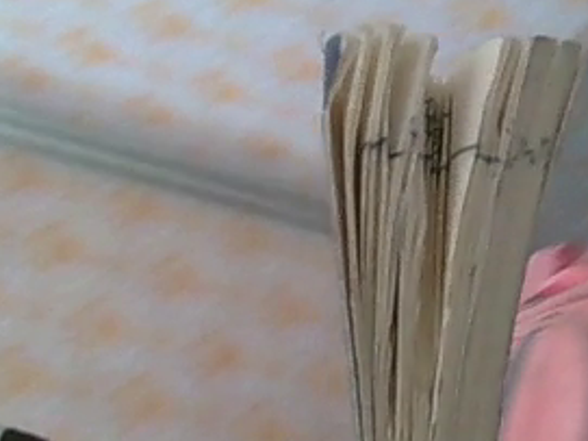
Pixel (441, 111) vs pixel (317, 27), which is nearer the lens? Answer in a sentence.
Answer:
Comparing pixel (441, 111) and pixel (317, 27), the smaller distance from the camera belongs to pixel (441, 111).
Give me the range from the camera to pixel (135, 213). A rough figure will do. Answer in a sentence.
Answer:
The distance between the lens and pixel (135, 213) is 97cm.
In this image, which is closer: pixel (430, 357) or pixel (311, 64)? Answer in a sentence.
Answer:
For pixel (430, 357) versus pixel (311, 64), closer to the camera is pixel (430, 357).
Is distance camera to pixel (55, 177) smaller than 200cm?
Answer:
yes
